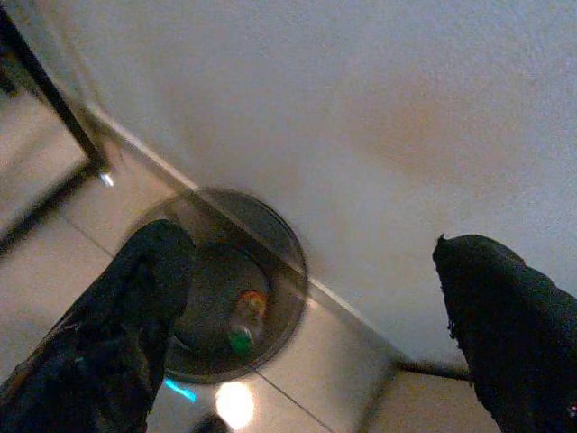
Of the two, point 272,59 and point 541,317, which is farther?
point 272,59

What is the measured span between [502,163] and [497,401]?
0.617 ft

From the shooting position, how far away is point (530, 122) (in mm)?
193

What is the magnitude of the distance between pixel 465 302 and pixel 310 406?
2.274ft

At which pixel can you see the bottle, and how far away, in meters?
(244,326), 0.664 meters

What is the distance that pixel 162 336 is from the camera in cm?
7.7

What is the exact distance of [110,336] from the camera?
63 mm

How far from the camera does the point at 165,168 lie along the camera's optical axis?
651 mm

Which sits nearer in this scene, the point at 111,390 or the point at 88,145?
the point at 111,390

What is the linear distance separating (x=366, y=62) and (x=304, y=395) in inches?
25.15

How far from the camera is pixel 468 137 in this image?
22.3cm

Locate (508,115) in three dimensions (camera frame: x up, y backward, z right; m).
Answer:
(0.054, -0.197, 0.120)

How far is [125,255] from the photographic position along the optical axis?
0.257 feet

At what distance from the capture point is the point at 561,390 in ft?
0.197

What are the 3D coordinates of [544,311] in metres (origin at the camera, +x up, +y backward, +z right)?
(-0.017, -0.064, 0.045)

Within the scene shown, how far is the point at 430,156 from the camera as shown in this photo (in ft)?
0.827

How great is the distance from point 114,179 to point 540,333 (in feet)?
2.624
